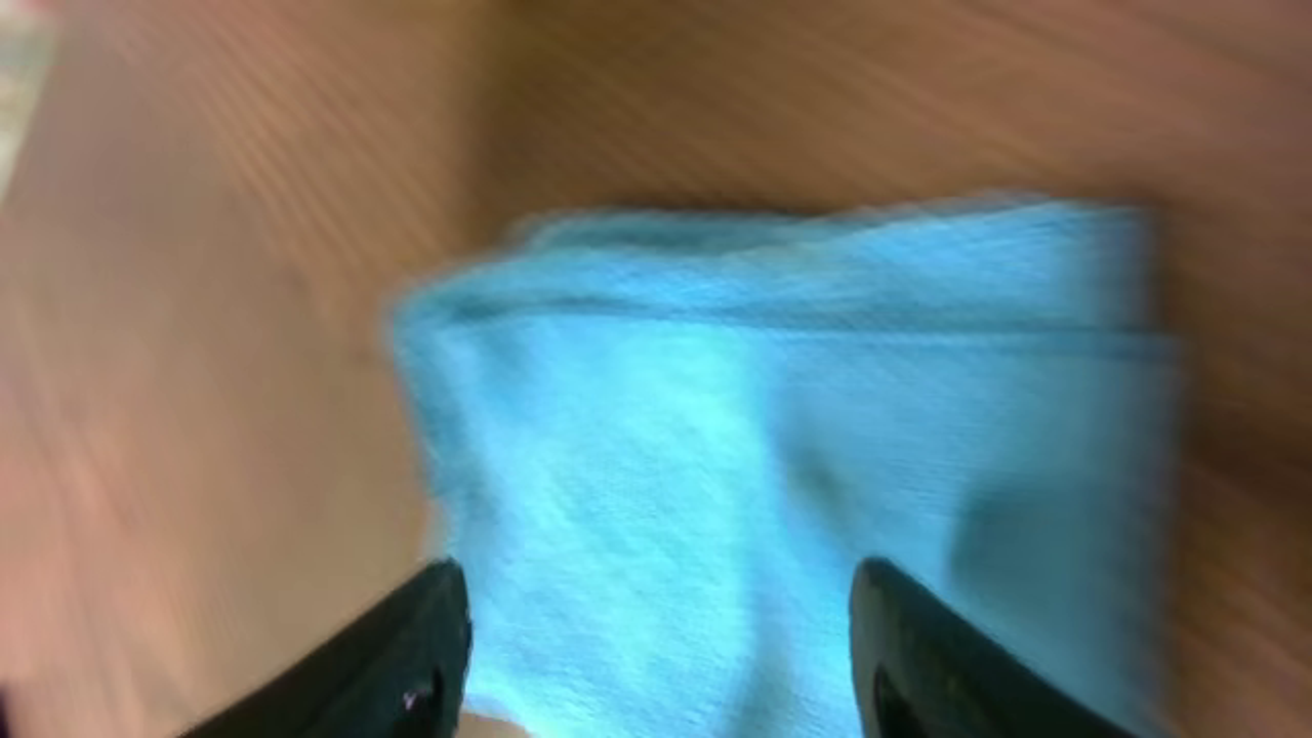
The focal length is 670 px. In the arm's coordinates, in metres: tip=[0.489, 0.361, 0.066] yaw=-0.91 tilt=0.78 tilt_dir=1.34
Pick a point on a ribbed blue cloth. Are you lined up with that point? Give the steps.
Ribbed blue cloth: at (741, 400)
Going straight down, the gripper lands at: (797, 560)
Offset right in the image: about -0.010 m
Offset up in the image: about 0.036 m
Image right, in the arm's axes = (cos(yaw), sin(yaw)) = (cos(-0.91), sin(-0.91)) = (0.614, -0.790)
Image up, in the arm's axes = (-sin(yaw), cos(yaw)) = (0.790, 0.614)
Move = offset right * image right + offset up * image up = -0.010 * (0.614, -0.790) + 0.036 * (0.790, 0.614) = (0.022, 0.030) m
Goal = tip + move = (0.489, 0.361) + (0.022, 0.030) = (0.511, 0.391) m
Length of the move = sqrt(0.022^2 + 0.030^2) = 0.037 m
Lined up (within 0.02 m)? 0.037 >= 0.02, so no
